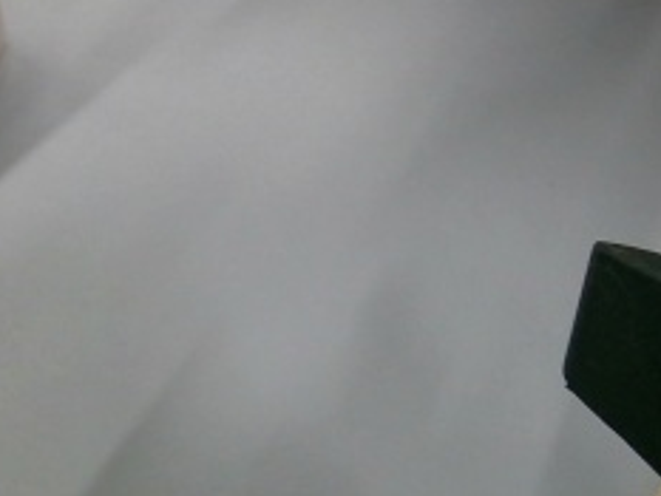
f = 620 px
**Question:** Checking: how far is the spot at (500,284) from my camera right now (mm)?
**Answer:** 165

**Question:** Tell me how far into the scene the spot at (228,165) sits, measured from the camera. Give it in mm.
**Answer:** 178

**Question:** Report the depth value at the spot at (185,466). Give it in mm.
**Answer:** 128

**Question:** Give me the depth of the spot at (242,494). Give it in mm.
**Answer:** 127

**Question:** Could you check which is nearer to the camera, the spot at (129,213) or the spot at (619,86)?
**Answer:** spot at (129,213)

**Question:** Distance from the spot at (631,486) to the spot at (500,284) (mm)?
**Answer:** 52

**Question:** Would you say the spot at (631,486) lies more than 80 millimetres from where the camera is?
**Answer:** yep

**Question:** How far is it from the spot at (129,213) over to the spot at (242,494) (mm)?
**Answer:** 81

